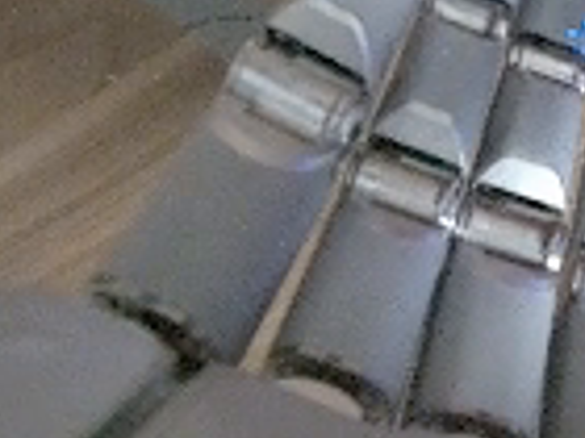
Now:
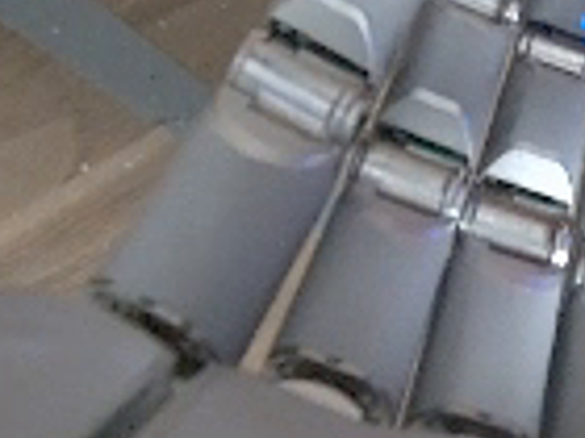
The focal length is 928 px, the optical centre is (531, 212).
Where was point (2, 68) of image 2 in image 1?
out of view
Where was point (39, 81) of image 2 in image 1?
out of view
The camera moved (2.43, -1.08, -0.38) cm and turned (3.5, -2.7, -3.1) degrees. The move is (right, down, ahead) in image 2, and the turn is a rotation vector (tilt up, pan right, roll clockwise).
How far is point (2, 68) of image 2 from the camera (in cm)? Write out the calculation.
Match in image 1: out of view, so can't triangulate
Estimated depth ≈ 21.0 cm
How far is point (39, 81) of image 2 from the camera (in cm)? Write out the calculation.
Match in image 1: out of view, so can't triangulate
Estimated depth ≈ 21.6 cm
